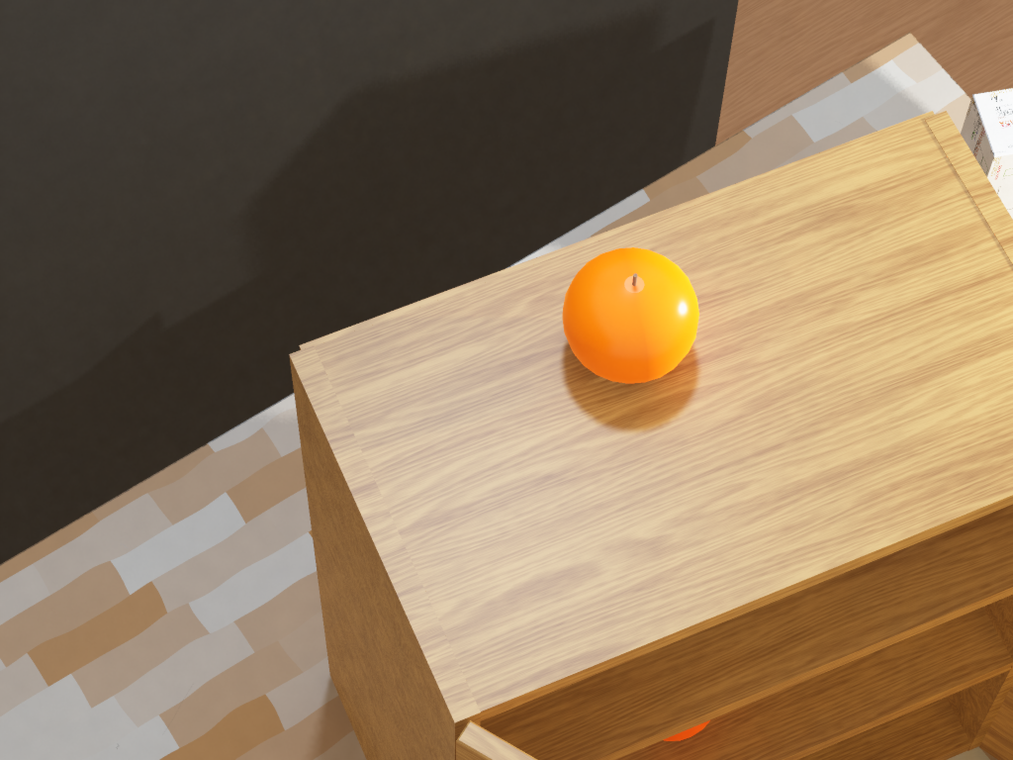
<question>Range to point (x=711, y=670)? Roughly is fine. Tell me briefly.</question>
<answer>Close to 1.6 metres.</answer>
<question>What's the depth of point (x=570, y=708) in this frame? Roughly is fine. Tell me briefly.</question>
<answer>Roughly 1.6 metres.</answer>
<question>Report the depth value at point (x=764, y=684). Roughly is fine. Tell me briefly.</question>
<answer>Maybe 1.6 metres.</answer>
<question>If I'm looking through this camera, how far away is point (x=506, y=603)? Roughly is fine. Tell me briefly.</question>
<answer>It's about 1.4 metres away.</answer>
<question>I'm wondering how far point (x=764, y=684) is from point (x=892, y=740). Roughly is fine. Tell me briefly.</question>
<answer>Looks like 0.4 metres.</answer>
<question>Between point (x=892, y=740) and point (x=869, y=298), which is further from where the shot was taken? Tell me briefly.</question>
<answer>Point (x=892, y=740), it's more distant.</answer>
